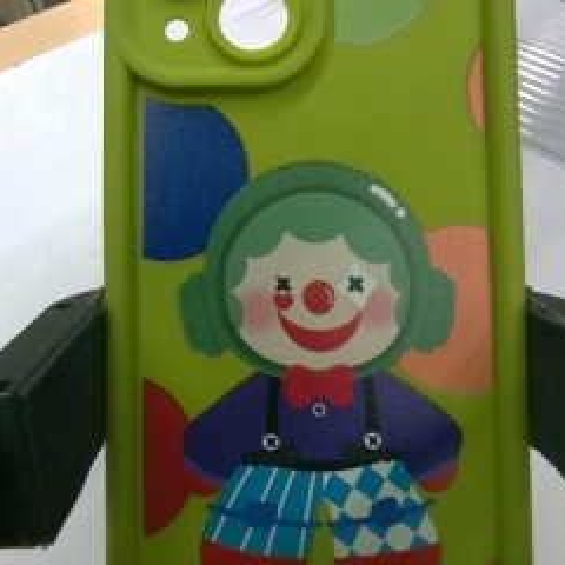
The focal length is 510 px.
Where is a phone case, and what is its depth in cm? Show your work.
Pixel: (314, 276)
Edges: (107, 282), (521, 282)
Size in pixels = 521 − 107 = 414 px
Actual size ≈ 6.7 cm
Distance = focal length × actual size / size in pixels = 510 × 6.7 / 414 = 8.3 cm
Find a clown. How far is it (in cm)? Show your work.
Pixel: (326, 446)
Edges: (313, 163), (325, 530)
Size in pixels = √((325 − 313)² + (530 − 163)²) = 367 px
Actual size ≈ 5.8 cm
Distance = focal length × actual size / size in pixels = 510 × 5.8 / 367 = 8.1 cm
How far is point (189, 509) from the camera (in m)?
0.082
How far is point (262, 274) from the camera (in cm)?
8.3
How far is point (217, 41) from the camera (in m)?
0.083
